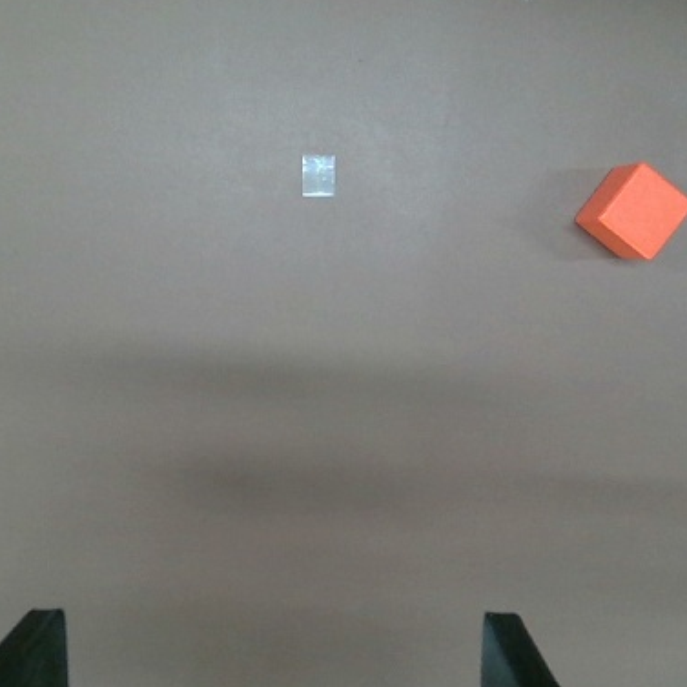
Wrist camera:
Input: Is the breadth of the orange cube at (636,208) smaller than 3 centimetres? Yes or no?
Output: no
